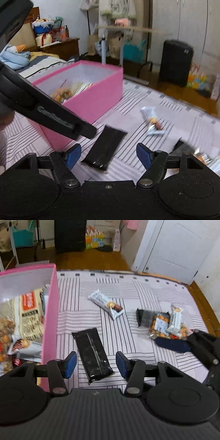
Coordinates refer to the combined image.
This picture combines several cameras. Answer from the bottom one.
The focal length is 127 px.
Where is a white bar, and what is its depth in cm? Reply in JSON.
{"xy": [106, 304], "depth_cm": 33.2}
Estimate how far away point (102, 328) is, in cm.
31.9
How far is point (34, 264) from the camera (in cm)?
107.4
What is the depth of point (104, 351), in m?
0.277
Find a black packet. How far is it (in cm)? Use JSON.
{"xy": [92, 353], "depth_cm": 27.3}
